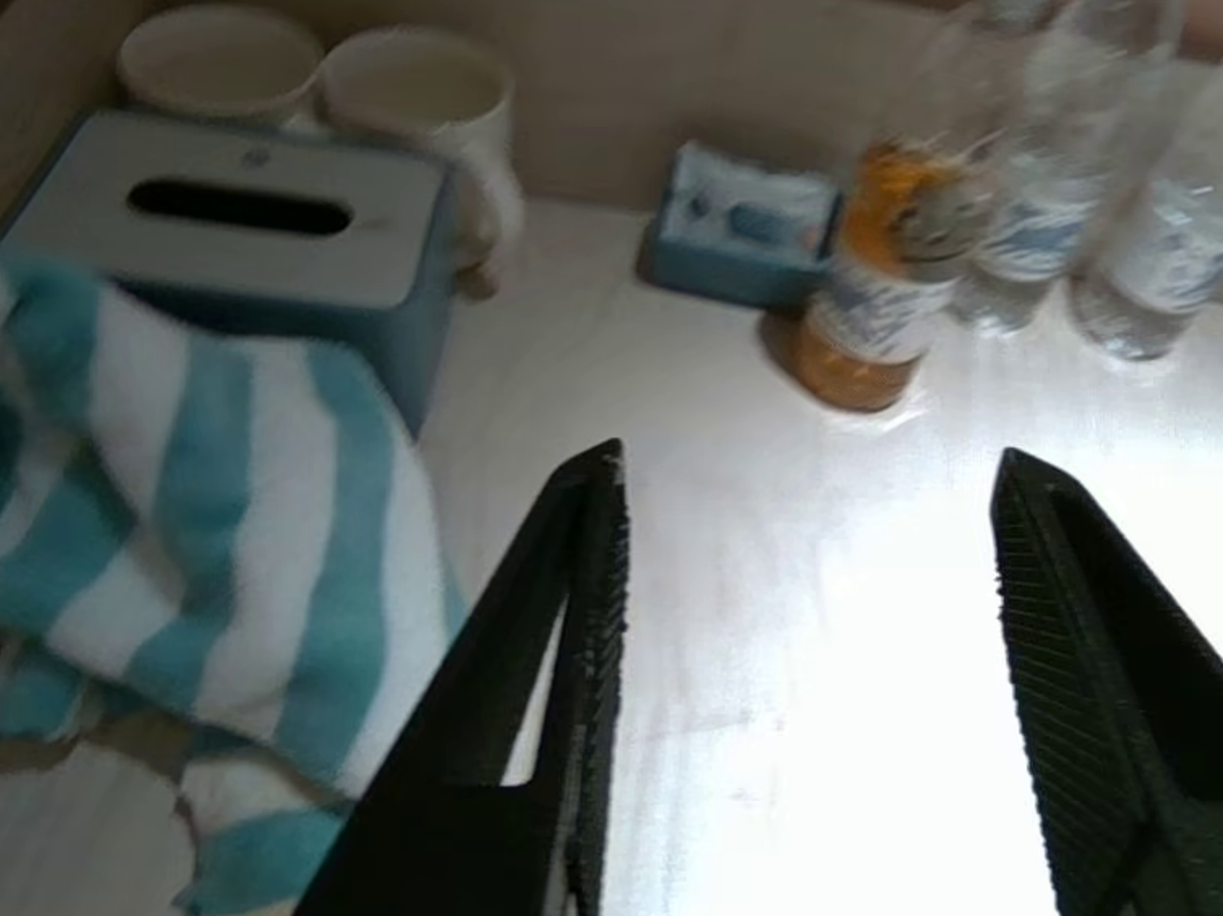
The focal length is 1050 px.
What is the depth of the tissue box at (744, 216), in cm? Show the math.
True size ≈ 7.5 cm
Edges: (723, 299), (757, 167)
Size in the image = sqrt((757 - 723)^2 + (299 - 167)^2) = 136 px
Depth = focal length * true size / size in the image = 1050 * 7.5 / 136 = 57.9 cm
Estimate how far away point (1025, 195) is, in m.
0.56
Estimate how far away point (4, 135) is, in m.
0.40
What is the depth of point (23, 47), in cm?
40.8
